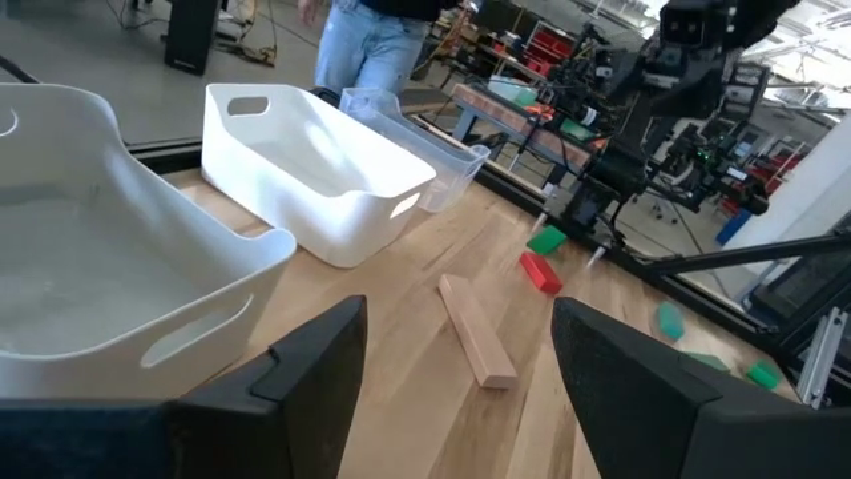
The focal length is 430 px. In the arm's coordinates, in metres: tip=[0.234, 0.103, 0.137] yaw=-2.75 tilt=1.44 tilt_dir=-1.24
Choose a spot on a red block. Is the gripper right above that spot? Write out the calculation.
Red block: pixel (548, 284)
Spot straight below the gripper: below the picture
Offset right in the picture ≈ 0.206 m
Offset up in the picture ≈ 0.337 m
Picture right, in the arm's axes = (cos(yaw), sin(yaw)) = (cos(-2.75), sin(-2.75)) = (-0.924, -0.382)
Picture up, in the arm's axes = (-sin(yaw), cos(yaw)) = (0.382, -0.924)
Move = offset right × picture right + offset up × picture up = 0.206 × (-0.924, -0.382) + 0.337 × (0.382, -0.924) = (-0.062, -0.390) m
Goal = tip + move = (0.234, 0.103) + (-0.062, -0.390) = (0.172, -0.287) m
Distance to move = √((-0.062)² + (-0.390)²) = 0.395 m
Lined up (within 0.02 m)? 0.395 ≥ 0.02, so no
